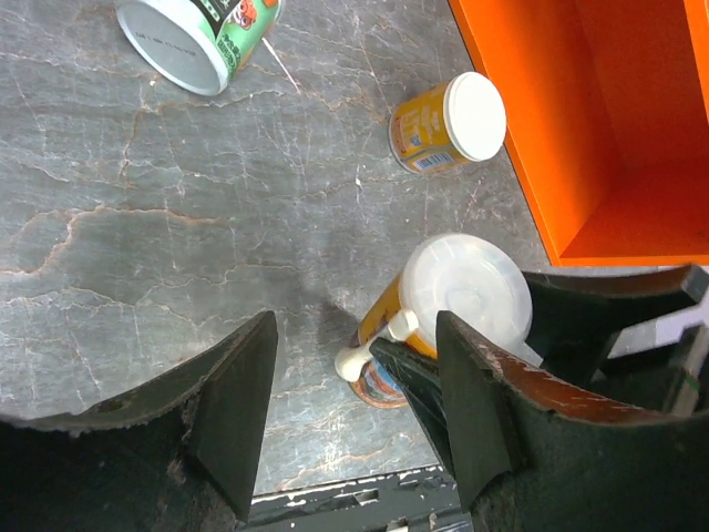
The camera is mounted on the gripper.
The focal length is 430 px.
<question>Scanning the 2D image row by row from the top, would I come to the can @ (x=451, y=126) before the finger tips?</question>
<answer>Yes.</answer>
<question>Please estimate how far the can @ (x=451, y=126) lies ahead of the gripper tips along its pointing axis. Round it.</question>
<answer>Approximately 20 cm.</answer>
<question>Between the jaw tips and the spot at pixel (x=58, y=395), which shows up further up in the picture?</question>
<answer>The jaw tips.</answer>
